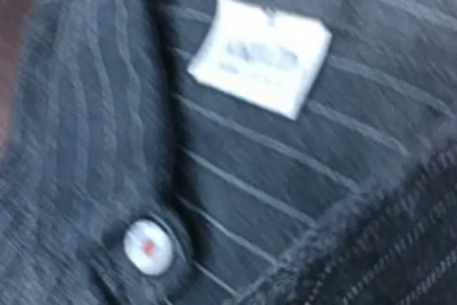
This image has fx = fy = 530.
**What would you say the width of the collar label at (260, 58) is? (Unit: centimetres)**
2 centimetres.

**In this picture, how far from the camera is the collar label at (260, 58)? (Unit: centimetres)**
12 centimetres.

